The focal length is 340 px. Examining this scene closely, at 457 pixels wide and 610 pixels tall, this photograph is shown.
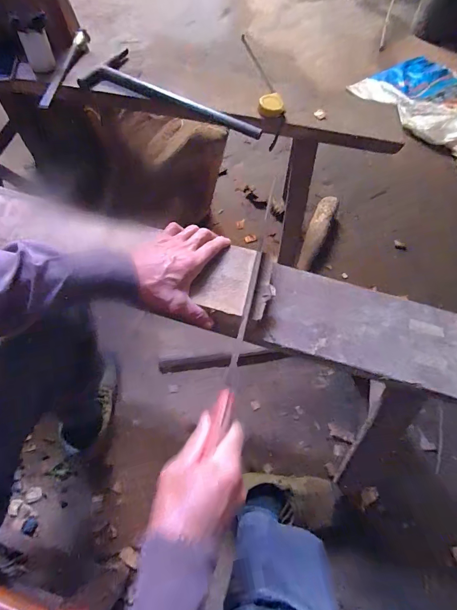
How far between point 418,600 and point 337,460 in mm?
274

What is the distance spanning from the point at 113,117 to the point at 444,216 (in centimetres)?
123.2

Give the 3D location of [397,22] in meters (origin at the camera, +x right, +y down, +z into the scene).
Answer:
(0.922, -1.547, 1.733)

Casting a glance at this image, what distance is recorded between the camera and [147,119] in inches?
35.04

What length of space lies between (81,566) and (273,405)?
1.721ft

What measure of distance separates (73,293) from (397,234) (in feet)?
4.106

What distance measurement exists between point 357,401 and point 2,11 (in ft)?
3.950

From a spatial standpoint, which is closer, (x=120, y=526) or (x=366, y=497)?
(x=120, y=526)

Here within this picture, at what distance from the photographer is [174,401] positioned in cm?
88.2

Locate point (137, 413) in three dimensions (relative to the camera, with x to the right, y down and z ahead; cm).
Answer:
(-23.1, 26.4, 86.3)

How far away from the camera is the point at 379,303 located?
0.523 metres

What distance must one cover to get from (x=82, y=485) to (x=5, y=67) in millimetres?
961

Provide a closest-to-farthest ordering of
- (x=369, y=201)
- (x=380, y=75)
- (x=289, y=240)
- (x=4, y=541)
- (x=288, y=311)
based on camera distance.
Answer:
(x=288, y=311), (x=4, y=541), (x=289, y=240), (x=369, y=201), (x=380, y=75)

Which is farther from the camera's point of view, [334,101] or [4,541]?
[334,101]

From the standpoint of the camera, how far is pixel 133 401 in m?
0.870

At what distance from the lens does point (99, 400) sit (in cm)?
76.2

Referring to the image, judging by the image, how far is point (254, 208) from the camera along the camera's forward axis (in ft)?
4.028

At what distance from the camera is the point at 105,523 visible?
0.762 meters

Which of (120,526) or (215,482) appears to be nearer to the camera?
(215,482)

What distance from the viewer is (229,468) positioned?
332mm

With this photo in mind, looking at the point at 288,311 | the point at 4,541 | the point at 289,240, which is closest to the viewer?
the point at 288,311

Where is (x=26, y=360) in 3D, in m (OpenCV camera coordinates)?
(-0.302, 0.079, 0.496)

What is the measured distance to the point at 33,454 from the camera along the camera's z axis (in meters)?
0.785
